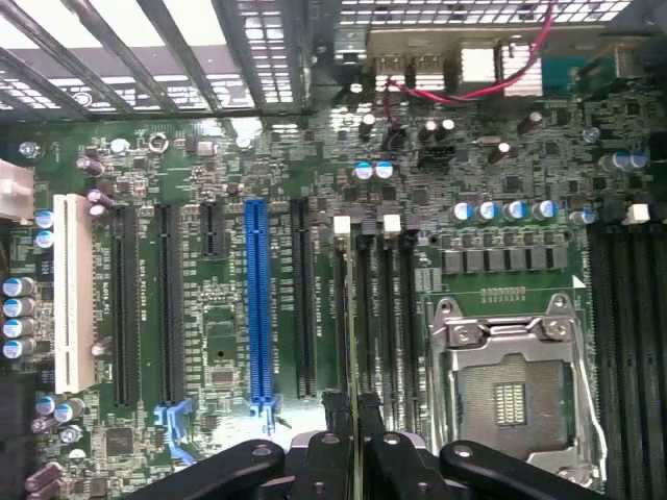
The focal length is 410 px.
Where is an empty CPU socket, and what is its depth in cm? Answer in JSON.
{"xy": [510, 395], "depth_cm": 19.2}
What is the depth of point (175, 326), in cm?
18.9
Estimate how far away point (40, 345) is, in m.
0.18
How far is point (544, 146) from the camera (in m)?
0.20
